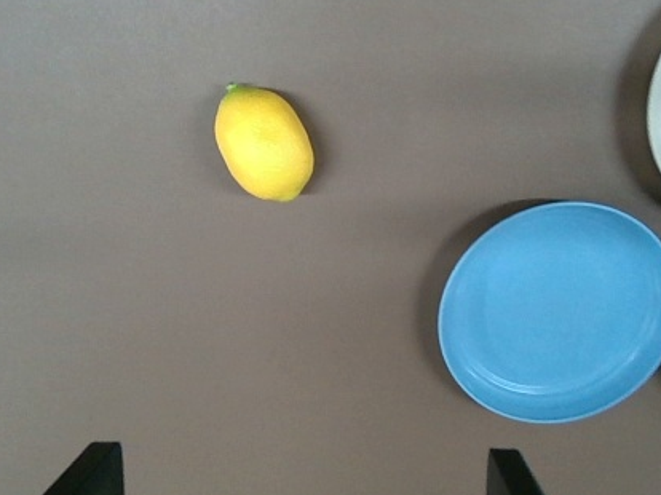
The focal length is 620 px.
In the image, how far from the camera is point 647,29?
1.481ft

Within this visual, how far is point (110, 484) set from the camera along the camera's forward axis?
14.5 cm

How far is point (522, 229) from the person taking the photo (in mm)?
494

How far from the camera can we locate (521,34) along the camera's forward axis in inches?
17.91

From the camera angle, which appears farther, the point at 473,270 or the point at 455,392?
the point at 455,392

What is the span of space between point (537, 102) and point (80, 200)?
369mm

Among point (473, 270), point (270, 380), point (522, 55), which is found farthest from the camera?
point (270, 380)

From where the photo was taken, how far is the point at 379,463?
578 millimetres

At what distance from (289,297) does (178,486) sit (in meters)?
0.224

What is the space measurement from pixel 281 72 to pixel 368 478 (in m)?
0.376

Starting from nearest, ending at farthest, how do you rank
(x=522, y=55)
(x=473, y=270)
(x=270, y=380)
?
(x=522, y=55) → (x=473, y=270) → (x=270, y=380)

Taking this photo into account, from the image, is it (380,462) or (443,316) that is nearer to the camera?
(443,316)

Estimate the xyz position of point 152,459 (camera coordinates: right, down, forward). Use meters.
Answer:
(-0.166, 0.197, 0.581)

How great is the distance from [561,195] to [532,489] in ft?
1.327

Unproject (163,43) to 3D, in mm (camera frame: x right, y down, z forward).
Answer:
(-124, -152, 463)

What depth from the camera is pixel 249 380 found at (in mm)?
553

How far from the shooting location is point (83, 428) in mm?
572

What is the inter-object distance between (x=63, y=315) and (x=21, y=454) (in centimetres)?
15.4

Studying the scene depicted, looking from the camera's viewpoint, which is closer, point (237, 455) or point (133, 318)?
point (133, 318)

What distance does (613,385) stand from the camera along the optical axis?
1.743ft

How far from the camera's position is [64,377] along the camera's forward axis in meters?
0.555

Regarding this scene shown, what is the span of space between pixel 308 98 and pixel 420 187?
11.3 cm

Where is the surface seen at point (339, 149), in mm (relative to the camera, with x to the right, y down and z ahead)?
(7, -77, 486)
